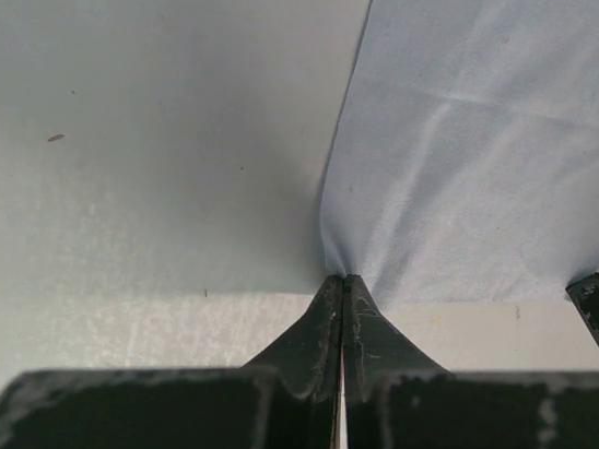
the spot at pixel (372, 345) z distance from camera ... 9 centimeters
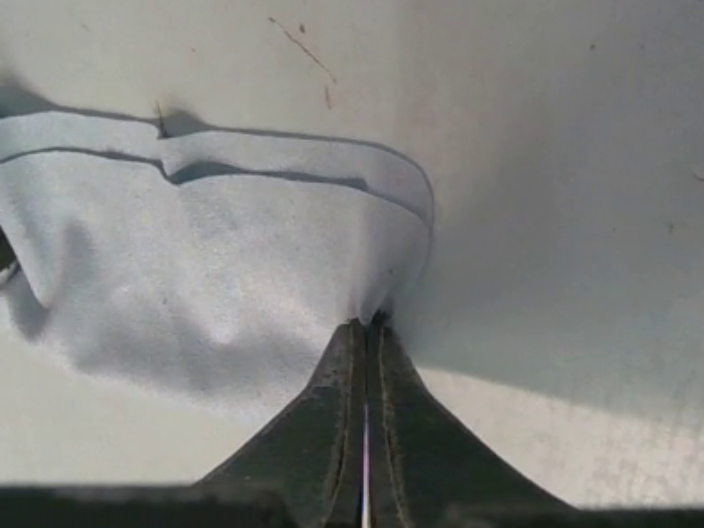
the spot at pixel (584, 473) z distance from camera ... 14 centimeters
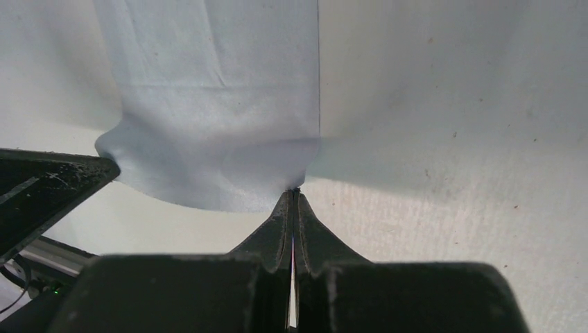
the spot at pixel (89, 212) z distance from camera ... 28 centimeters
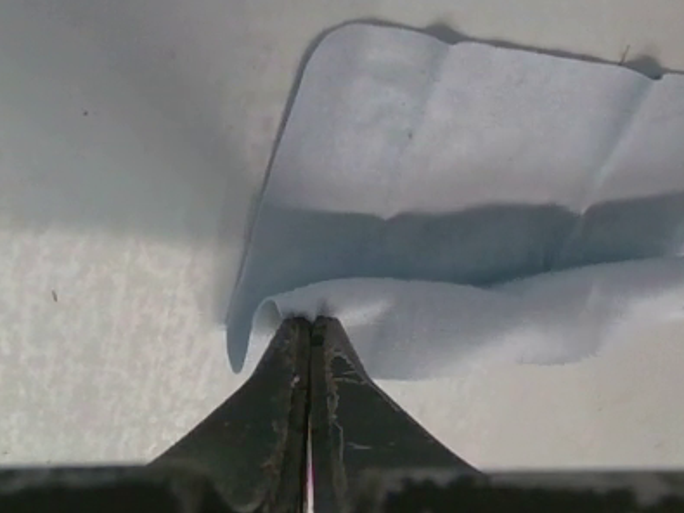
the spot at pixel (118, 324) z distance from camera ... 15 centimeters
